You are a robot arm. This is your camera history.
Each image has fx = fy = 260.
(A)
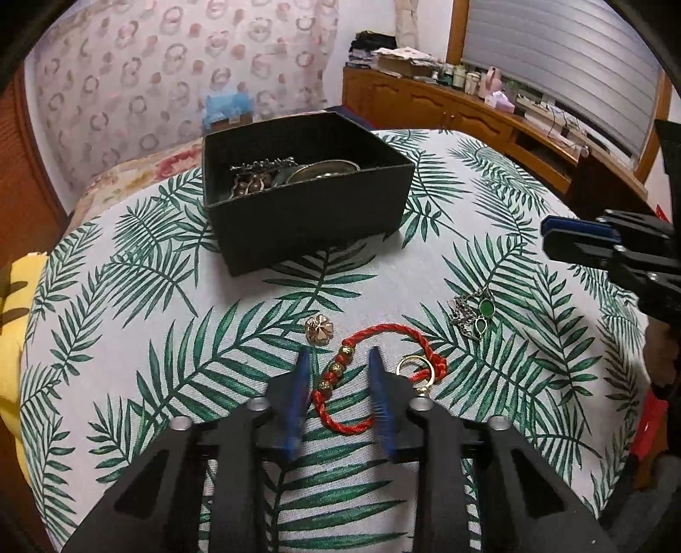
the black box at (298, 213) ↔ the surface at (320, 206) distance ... 0.013 metres
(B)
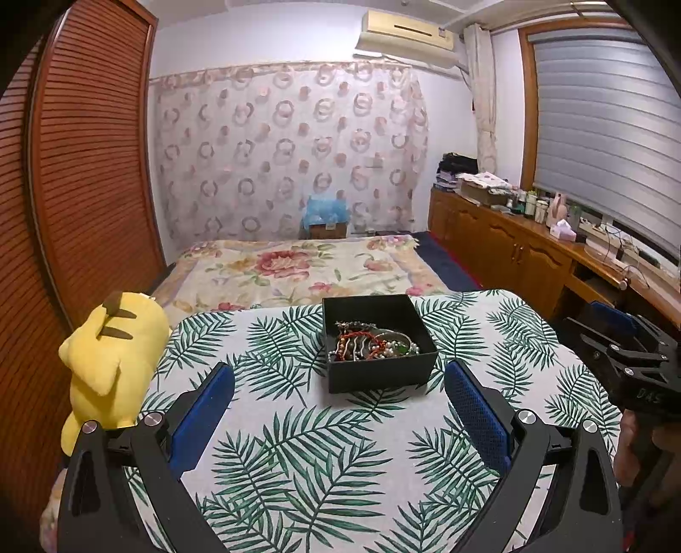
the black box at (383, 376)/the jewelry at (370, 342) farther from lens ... The jewelry
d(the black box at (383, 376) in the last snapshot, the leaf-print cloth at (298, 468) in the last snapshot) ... 0.141 metres
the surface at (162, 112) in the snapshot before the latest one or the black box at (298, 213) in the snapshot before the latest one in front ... The black box at (298, 213) in the snapshot before the latest one
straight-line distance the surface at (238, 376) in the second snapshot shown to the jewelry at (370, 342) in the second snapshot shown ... 0.184 metres
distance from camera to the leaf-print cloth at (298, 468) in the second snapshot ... 0.214 metres
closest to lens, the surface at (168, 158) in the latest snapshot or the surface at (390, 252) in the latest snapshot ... The surface at (390, 252) in the latest snapshot
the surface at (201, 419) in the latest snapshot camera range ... 0.075 metres
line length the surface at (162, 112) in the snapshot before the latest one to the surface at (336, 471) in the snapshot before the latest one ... 2.128 metres
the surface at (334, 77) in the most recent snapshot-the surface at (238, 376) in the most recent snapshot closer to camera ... The surface at (238, 376) in the most recent snapshot
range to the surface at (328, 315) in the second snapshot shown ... 0.382 metres
